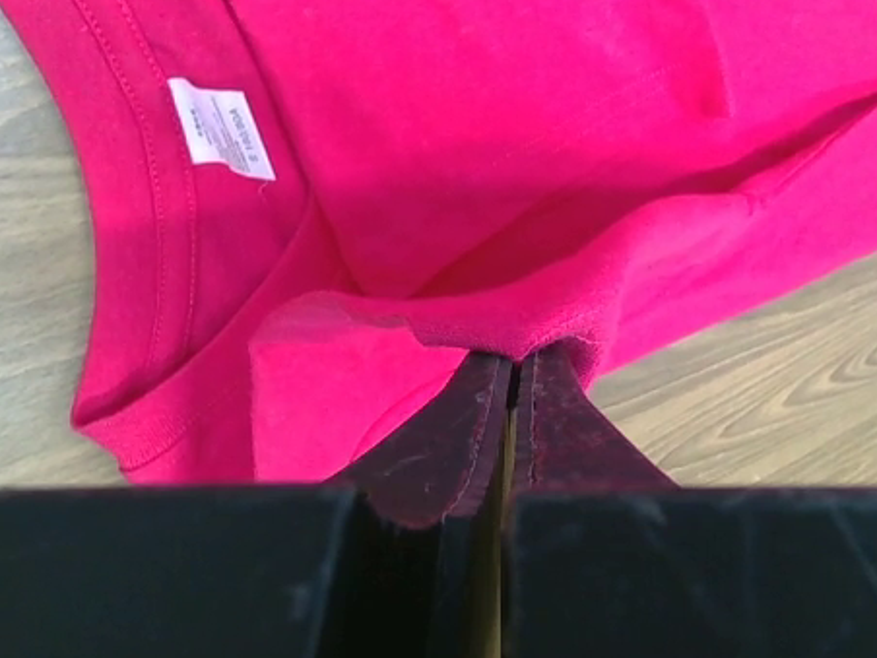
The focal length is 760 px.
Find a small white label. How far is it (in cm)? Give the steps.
Location: (222, 129)
Opposite edges: (187, 141), (253, 119)
Size in pixels = sqrt((253 - 187)^2 + (141 - 119)^2) = 70 px
True size: about 2.0 cm
Distance from the camera = focal length * true size / size in pixels = 760 * 2.0 / 70 = 21.7 cm
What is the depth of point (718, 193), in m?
0.324
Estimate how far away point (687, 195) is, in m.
0.319
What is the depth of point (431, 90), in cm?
25.0
